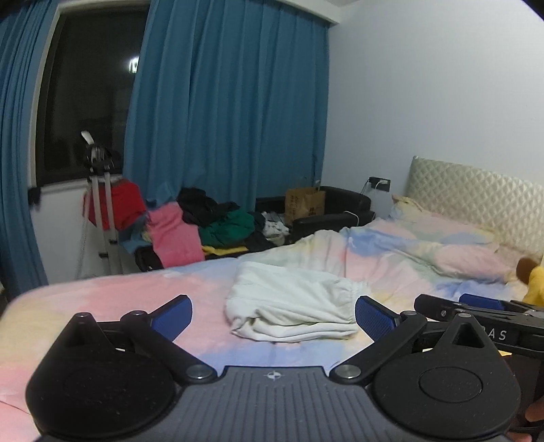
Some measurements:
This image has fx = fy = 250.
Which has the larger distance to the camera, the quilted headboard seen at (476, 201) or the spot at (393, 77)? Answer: spot at (393, 77)
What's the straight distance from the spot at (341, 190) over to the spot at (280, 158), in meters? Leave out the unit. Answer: 0.62
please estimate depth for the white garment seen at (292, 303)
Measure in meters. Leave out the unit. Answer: 0.63
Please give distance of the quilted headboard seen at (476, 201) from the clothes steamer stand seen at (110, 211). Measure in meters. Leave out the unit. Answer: 2.19
